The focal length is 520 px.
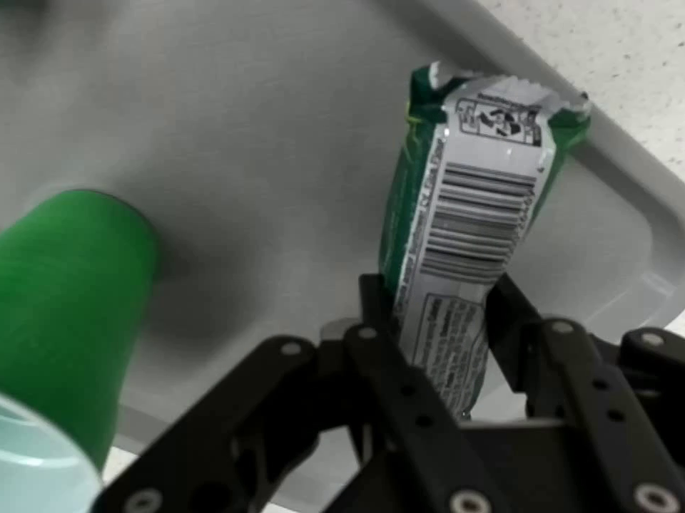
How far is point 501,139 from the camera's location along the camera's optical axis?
12.2 cm

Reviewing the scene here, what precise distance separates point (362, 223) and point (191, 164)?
0.080 meters

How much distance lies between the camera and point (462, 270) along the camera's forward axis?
0.141 metres

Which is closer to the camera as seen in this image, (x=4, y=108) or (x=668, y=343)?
(x=668, y=343)

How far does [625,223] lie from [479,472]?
206 mm

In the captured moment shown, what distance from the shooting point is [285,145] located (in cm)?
21.8

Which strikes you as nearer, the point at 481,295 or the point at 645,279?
the point at 481,295

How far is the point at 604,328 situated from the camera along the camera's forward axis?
0.273 metres

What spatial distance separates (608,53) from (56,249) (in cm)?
21.9

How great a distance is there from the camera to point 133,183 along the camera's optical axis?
0.227m

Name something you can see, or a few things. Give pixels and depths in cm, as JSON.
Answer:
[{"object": "slim green-and-white glossy-wrapped bar", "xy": [478, 235], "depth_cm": 13.5}]

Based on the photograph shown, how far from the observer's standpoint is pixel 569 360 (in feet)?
0.350

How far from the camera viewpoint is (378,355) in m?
0.113

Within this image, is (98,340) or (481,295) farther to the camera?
(98,340)

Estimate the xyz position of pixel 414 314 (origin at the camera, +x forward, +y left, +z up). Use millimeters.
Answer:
(148, -20, -17)

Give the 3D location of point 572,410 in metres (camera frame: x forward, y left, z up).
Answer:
(0.092, -0.040, -0.027)

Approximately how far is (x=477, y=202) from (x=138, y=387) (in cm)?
25.0

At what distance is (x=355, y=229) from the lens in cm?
24.3
